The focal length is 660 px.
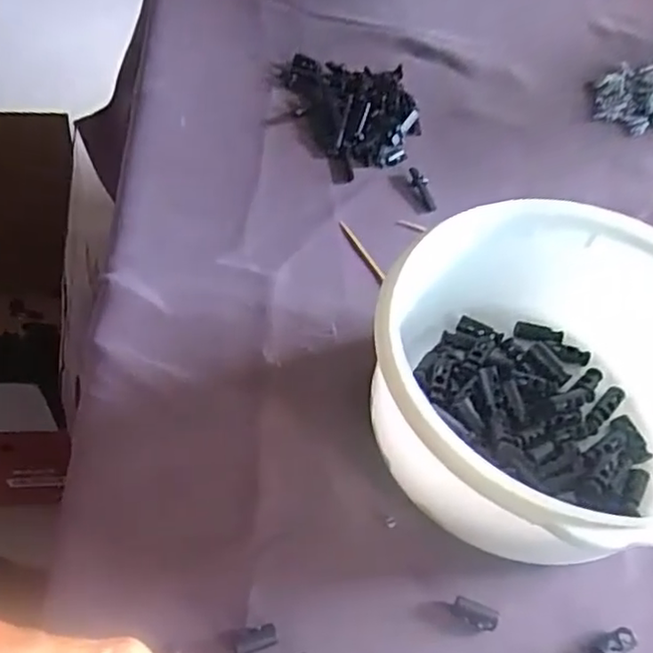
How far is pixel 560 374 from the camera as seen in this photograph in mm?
351

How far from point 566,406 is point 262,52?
0.332 m

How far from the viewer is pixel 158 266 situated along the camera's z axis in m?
0.365

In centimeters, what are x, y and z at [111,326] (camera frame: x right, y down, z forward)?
(-11.3, 0.0, 33.7)

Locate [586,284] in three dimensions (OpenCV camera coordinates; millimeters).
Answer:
(128, -19, 354)

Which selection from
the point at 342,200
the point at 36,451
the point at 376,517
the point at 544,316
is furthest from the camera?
the point at 36,451

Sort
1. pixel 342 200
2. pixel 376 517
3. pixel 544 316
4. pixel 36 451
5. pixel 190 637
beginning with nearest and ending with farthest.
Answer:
pixel 190 637, pixel 376 517, pixel 544 316, pixel 342 200, pixel 36 451

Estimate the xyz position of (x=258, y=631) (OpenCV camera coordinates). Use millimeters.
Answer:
(-28, 127, 257)

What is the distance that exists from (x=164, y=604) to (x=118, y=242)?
0.683ft

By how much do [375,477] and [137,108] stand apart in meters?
0.295

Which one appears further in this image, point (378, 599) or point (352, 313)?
point (352, 313)

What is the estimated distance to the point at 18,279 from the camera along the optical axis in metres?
0.905

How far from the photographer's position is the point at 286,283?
1.251ft

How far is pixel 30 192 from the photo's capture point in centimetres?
82.6

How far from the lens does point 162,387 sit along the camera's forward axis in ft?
1.067

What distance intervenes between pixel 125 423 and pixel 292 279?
0.424 feet

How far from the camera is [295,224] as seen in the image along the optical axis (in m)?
0.410

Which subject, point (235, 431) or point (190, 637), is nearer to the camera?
point (190, 637)

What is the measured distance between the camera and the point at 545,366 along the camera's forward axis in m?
0.352

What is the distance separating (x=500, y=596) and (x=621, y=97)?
37.0 cm

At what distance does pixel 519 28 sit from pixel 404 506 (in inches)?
15.94

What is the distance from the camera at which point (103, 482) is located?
0.289 m

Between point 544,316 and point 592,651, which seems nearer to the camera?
point 592,651
